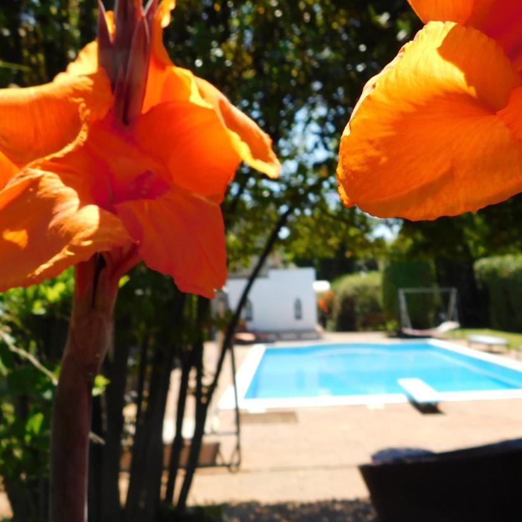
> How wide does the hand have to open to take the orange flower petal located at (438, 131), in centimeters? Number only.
6.1
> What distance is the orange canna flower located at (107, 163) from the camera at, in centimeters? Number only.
30.3
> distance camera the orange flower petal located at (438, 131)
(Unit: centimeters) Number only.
29.5
